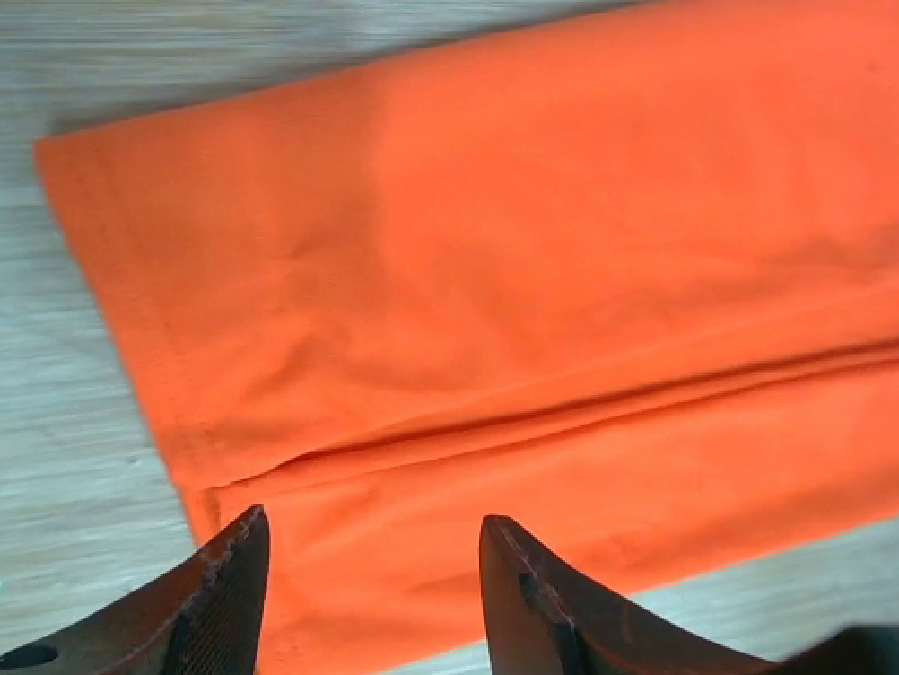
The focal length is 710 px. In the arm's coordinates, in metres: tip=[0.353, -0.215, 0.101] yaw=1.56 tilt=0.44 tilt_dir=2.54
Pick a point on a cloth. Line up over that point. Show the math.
Cloth: at (610, 279)
Spot straight below the gripper: (313, 365)
Offset right in the image ≈ 0.100 m
Offset up in the image ≈ 0.020 m
Image right, in the arm's axes = (cos(yaw), sin(yaw)) = (cos(1.56), sin(1.56)) = (0.011, 1.000)
Image up, in the arm's axes = (-sin(yaw), cos(yaw)) = (-1.000, 0.011)
Move = offset right · image right + offset up · image up = 0.100 · (0.011, 1.000) + 0.020 · (-1.000, 0.011) = (-0.019, 0.100) m
Goal = tip + move = (0.353, -0.215) + (-0.019, 0.100) = (0.334, -0.115) m
Distance to move = √((-0.019)² + 0.100²) = 0.102 m
Already lined up (within 0.02 m)? 0.102 ≥ 0.02, so no
